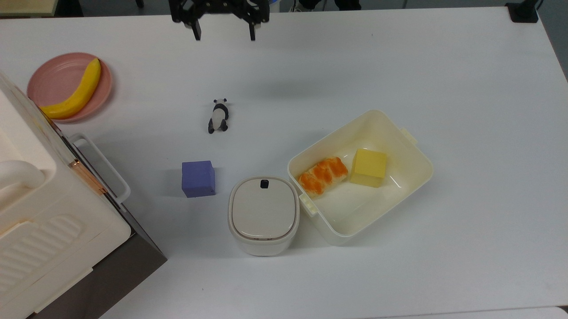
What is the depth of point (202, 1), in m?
0.589
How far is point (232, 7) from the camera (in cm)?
58.9
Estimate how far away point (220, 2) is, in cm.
58.9
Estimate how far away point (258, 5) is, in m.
0.593
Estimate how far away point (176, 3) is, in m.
0.593
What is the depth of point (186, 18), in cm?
62.9
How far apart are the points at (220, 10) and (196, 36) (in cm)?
7.8
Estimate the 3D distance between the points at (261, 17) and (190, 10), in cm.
11.7
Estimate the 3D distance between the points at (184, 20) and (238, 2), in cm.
10.0
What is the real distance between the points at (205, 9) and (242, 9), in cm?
5.9
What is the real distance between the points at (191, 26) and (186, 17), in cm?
2.1
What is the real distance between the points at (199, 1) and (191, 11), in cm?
4.7
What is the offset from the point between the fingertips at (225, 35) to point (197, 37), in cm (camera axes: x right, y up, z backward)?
-4.5, -0.6, 1.1
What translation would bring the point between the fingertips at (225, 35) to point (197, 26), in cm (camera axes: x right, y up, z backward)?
-4.4, 1.0, 1.8
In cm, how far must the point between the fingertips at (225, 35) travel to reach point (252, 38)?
4.9
